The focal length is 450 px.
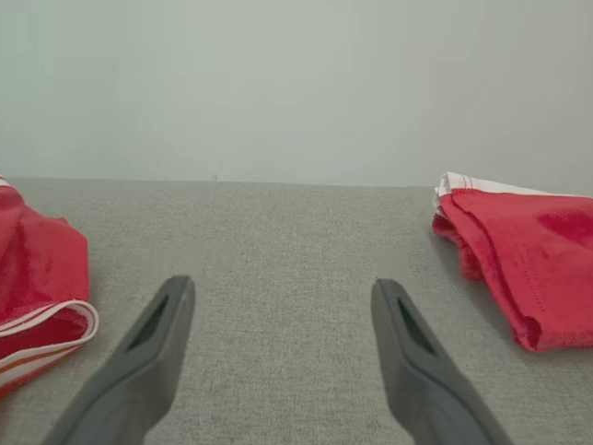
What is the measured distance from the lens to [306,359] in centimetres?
23.0

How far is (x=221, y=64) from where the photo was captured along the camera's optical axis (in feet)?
2.081

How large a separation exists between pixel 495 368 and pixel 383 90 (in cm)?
48.9

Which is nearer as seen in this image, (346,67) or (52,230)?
(52,230)

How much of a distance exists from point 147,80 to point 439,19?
41.1 centimetres

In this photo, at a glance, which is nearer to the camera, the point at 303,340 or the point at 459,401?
the point at 459,401

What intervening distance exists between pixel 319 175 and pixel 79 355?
0.527m

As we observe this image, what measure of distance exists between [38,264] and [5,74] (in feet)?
1.836

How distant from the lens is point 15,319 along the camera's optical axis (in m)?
0.201

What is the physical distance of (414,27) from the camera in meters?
0.606

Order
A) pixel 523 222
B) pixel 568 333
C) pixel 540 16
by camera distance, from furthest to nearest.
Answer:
pixel 540 16
pixel 523 222
pixel 568 333

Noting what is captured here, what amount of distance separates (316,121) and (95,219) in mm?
401

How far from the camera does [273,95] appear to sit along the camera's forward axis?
0.654 m

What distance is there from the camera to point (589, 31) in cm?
60.4

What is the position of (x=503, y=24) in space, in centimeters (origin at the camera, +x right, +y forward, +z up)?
(27.3, 60.2, 26.2)

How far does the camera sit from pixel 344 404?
0.688 feet

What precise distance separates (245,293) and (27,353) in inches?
4.63

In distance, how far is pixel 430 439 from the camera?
0.073m

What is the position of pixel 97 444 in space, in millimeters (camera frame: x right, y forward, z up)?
(-30, 65, -33)

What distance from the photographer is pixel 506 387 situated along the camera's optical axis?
226mm

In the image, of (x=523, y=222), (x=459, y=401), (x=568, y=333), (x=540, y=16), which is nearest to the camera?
(x=459, y=401)

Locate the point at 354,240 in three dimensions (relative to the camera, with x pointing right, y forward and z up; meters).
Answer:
(0.042, 0.339, -0.014)

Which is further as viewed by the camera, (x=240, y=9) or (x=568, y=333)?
(x=240, y=9)
